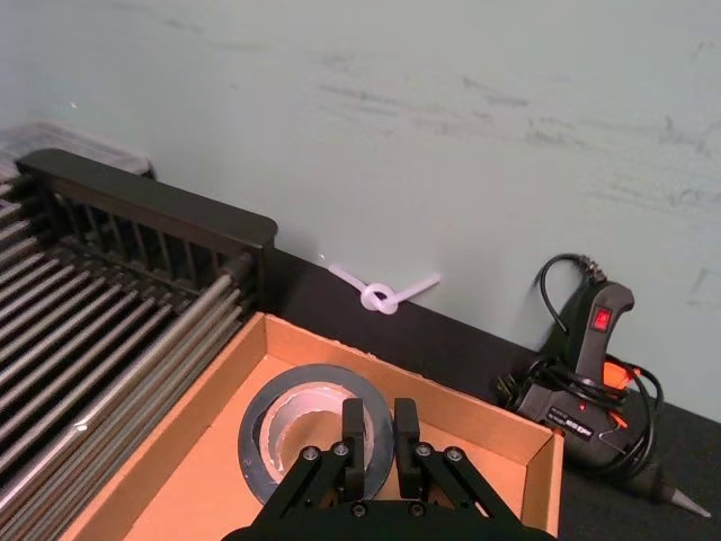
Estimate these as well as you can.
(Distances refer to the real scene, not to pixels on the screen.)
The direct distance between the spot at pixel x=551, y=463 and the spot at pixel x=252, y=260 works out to 20.9 centimeters.
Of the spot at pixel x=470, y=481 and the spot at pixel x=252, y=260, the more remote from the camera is the spot at pixel x=252, y=260.
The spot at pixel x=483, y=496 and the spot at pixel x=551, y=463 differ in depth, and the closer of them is the spot at pixel x=483, y=496.
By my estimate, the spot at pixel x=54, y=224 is 35.5 centimeters from the camera.
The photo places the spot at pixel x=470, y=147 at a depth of 27.6 centimeters.
